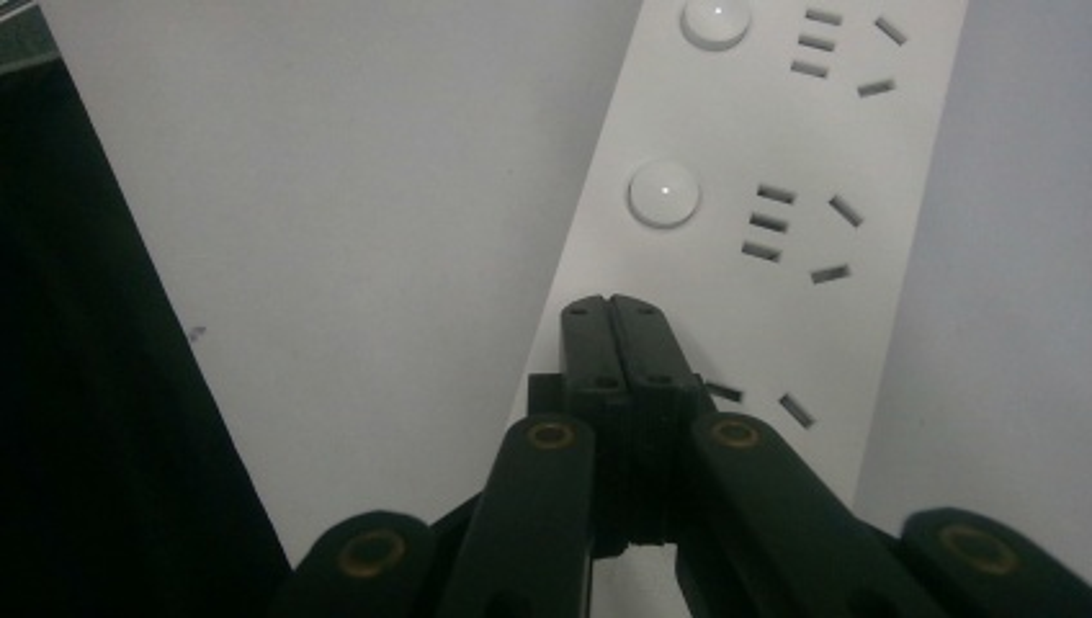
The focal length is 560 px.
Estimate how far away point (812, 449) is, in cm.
10.7
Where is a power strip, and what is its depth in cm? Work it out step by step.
Location: (786, 155)
Endpoints: (588, 177), (906, 251)
Size in pixels = √((906 − 588)² + (251 − 177)²) = 326 px
Physical size ≈ 6.6 cm
Distance from the camera = focal length × physical size / size in pixels = 560 × 6.6 / 326 = 11.3 cm
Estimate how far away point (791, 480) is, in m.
0.060
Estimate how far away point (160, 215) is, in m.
0.156
